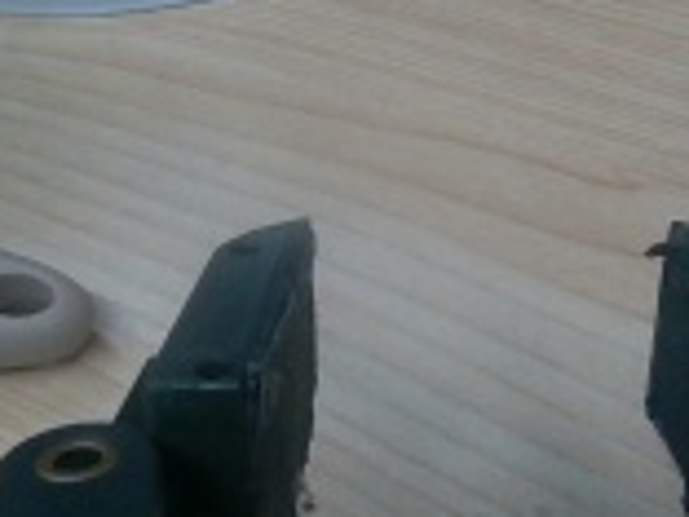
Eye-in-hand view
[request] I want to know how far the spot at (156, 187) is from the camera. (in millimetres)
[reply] 196 mm
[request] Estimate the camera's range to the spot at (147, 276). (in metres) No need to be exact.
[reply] 0.18 m
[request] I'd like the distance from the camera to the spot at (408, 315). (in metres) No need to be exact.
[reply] 0.17 m
